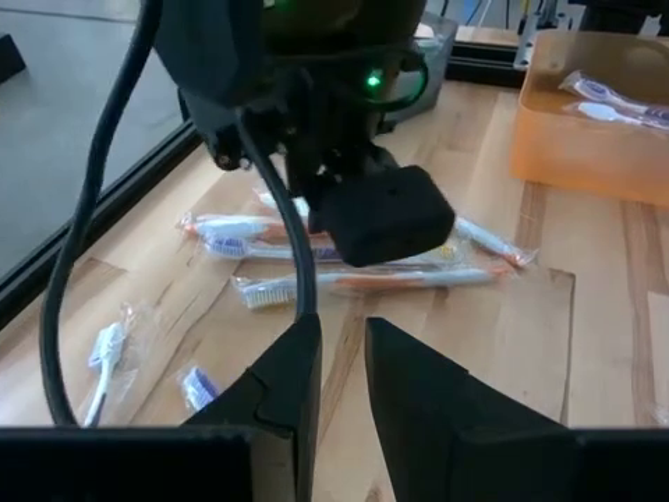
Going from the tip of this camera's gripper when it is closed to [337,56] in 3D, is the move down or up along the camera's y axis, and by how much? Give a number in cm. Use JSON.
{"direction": "up", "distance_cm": 10.8}

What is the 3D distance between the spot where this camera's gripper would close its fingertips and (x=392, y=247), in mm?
125

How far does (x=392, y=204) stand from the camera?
0.749 ft

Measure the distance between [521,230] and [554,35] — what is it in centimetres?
23.6

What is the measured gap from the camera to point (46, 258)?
0.332 metres

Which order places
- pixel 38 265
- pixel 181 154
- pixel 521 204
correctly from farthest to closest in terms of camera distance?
pixel 181 154, pixel 521 204, pixel 38 265

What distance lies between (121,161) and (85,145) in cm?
28.2

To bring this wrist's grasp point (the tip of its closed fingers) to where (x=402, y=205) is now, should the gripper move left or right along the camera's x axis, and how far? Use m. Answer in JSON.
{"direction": "right", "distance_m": 0.031}

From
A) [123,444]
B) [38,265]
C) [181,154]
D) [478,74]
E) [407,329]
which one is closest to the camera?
[123,444]

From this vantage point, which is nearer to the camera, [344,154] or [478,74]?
[344,154]

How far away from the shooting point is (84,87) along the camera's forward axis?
101.41 inches

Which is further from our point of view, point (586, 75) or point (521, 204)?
point (586, 75)

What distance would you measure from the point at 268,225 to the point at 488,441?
1.043 feet

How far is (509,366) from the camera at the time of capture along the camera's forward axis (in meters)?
0.278

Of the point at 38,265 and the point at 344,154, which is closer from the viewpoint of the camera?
the point at 344,154

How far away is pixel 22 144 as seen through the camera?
2.154 metres

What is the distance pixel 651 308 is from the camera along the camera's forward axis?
30.7cm

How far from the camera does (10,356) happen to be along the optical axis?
28.6 cm

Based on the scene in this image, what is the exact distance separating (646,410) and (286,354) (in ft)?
0.852

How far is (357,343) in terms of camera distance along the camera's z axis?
0.955 feet

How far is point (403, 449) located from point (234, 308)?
0.810 ft

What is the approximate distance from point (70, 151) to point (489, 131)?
2198mm

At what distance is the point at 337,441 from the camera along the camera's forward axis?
0.246 meters

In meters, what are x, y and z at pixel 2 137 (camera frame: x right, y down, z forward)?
(-1.725, -0.590, 2.202)

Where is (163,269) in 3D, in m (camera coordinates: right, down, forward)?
(-0.132, 0.015, 0.339)

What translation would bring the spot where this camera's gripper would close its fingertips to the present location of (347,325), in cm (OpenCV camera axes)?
(0.6, 2.9, 19.1)

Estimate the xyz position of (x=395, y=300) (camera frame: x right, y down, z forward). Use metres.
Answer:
(0.041, 0.034, 0.316)
